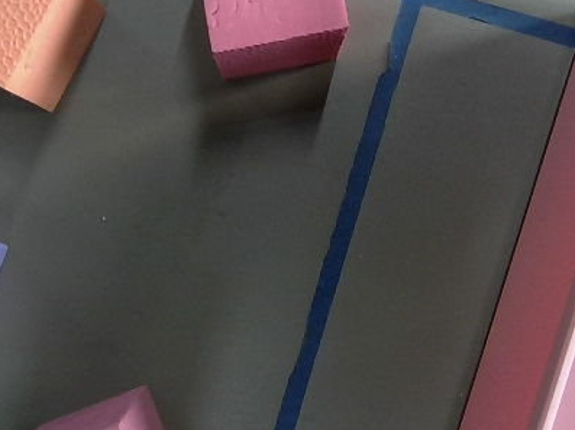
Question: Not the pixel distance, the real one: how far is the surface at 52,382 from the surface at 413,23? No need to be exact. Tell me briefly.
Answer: That's roughly 260 millimeters.

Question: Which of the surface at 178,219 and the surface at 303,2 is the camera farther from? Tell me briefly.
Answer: The surface at 178,219 is further away.

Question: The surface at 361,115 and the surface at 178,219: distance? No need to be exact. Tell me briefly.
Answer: Looks like 107 millimeters.

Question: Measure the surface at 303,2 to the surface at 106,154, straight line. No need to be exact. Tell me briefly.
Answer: 129 millimeters or so.

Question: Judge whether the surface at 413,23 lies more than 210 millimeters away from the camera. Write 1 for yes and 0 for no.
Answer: 1

